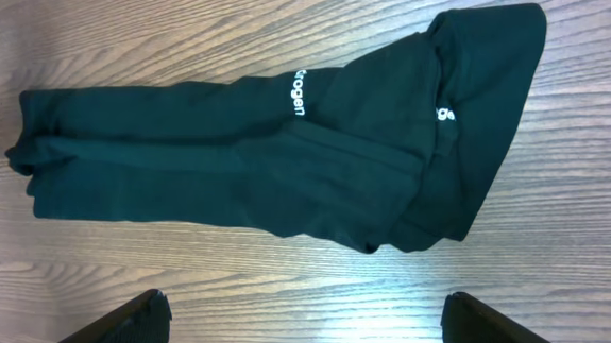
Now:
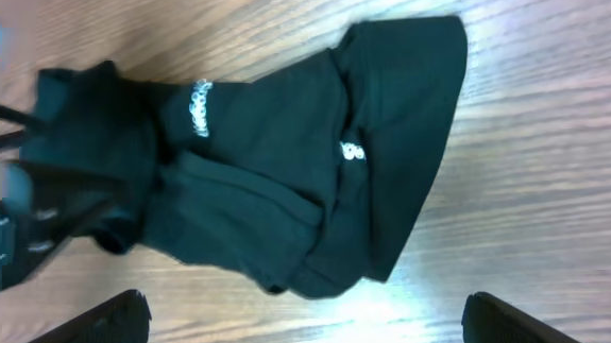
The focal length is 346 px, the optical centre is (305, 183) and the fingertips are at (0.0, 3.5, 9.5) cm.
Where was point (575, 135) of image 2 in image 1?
[592, 131]
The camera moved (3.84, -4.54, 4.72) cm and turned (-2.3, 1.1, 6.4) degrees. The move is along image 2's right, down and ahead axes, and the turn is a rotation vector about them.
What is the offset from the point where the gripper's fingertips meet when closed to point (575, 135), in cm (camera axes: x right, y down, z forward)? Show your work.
Match in image 1: (592, 131)
Lens distortion: small
Without the rotation = (592, 131) rotated by (2.3, -1.1, -6.4) degrees = (575, 86)
Disparity in y = 86 - 135 = -49 px
Pixels from centre = 86 - 183 = -97 px
Depth = (focal length × move down - pixels from centre × move ahead) / disparity = (346 × (-4.54) - (-97) × 4.72) / (-49) = (-1570.84 - (-457.84)) / (-49) = -1113 / (-49) = 22.7 cm
Right of the camera ≈ 18.0 cm
Down from the camera ≈ -3.2 cm
From the fingertips = (right, down, depth) - fingertips = (18.0, -3.2, 22.7) - (0.0, 3.5, 9.5) = (18.0, -6.7, 13.2) cm
Would the fingertips close on that exact spot? no
